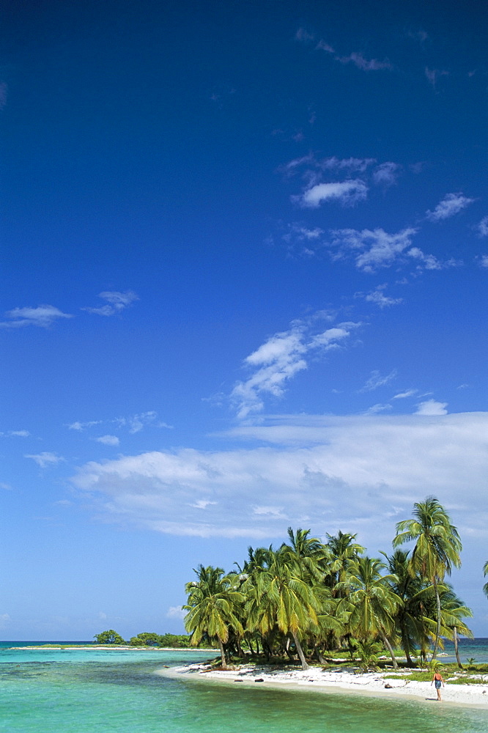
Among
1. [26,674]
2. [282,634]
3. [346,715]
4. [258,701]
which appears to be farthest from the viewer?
[26,674]

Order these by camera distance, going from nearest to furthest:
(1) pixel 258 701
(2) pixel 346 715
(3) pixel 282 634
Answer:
(2) pixel 346 715 < (1) pixel 258 701 < (3) pixel 282 634

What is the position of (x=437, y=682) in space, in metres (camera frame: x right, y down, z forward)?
(10.47, 17.08, 29.06)

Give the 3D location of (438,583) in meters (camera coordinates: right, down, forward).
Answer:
(14.77, 16.44, 40.84)

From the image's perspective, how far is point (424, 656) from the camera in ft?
140

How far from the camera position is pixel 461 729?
73.7 ft

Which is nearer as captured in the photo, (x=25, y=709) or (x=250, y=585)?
(x=25, y=709)

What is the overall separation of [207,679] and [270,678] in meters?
6.39

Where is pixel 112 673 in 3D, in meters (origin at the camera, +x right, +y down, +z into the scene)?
(-13.95, 32.59, 57.03)

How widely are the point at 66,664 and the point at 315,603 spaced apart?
51.8m

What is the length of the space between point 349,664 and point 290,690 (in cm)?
1176

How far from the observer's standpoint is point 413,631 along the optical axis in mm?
40938

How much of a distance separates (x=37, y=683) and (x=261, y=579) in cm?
2451

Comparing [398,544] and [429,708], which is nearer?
[429,708]

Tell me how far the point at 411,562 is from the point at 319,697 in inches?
477

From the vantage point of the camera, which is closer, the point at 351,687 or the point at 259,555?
the point at 351,687

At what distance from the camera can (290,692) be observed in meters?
34.5

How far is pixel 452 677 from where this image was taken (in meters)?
34.7

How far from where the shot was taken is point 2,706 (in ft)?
114

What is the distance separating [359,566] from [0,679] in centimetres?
3916

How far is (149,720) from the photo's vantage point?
28.0m

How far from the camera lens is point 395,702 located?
29.4 metres

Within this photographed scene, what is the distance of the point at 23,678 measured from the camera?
54812 mm
